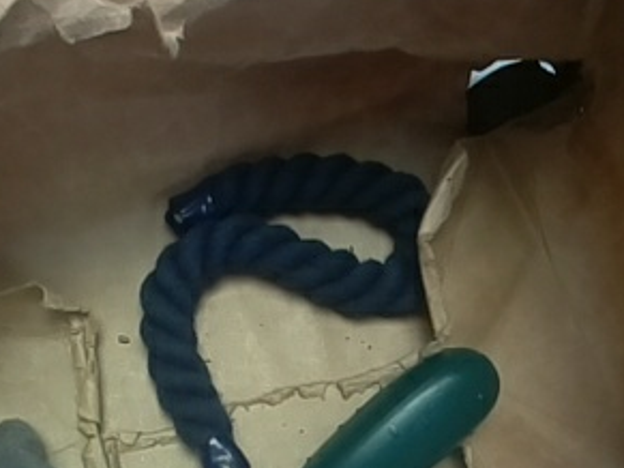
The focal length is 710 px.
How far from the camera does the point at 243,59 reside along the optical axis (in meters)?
0.192

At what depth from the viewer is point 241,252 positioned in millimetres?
216

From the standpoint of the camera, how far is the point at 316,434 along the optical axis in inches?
8.53

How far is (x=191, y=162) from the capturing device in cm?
22.7

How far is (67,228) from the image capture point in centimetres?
21.9

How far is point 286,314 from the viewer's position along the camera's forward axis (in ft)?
0.752

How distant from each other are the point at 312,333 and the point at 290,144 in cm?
6.1

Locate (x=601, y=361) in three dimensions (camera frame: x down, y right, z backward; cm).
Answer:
(4.0, 9.0, -23.5)

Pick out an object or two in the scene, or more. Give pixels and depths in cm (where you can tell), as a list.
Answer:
- navy rope [256, 247]
- plastic pickle [391, 449]: 19.4 cm

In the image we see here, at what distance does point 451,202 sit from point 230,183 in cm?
6.5

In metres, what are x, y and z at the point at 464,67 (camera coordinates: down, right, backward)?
(-0.052, 0.047, -0.245)

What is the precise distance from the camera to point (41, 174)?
20.8 cm

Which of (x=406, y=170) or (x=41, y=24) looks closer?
(x=41, y=24)

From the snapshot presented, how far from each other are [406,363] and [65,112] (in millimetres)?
127

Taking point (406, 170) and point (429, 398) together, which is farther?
point (406, 170)

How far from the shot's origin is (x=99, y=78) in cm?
19.2

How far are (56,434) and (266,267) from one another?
0.082 metres
